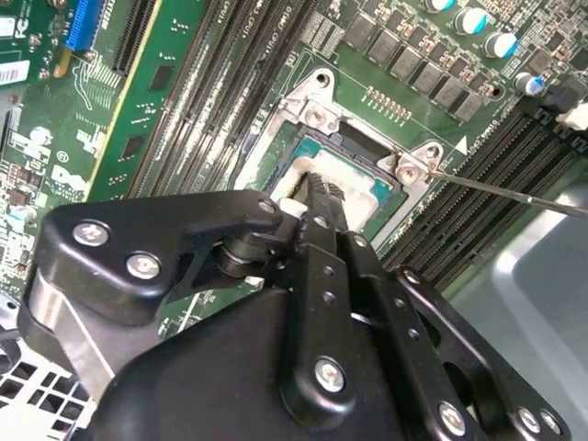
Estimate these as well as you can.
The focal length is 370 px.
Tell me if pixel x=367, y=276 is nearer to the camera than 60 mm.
Nope
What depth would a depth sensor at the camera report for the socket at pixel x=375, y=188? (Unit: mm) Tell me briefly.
Close to 160 mm.
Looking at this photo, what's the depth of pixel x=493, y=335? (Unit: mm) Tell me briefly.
Maybe 162 mm.
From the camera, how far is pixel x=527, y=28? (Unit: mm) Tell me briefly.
Estimated at 132 mm.
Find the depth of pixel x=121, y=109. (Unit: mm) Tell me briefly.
Around 119 mm.
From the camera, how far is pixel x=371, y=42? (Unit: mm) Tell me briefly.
Roughly 135 mm from the viewpoint.
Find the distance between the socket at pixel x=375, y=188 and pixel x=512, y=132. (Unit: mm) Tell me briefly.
I'd say 60 mm.
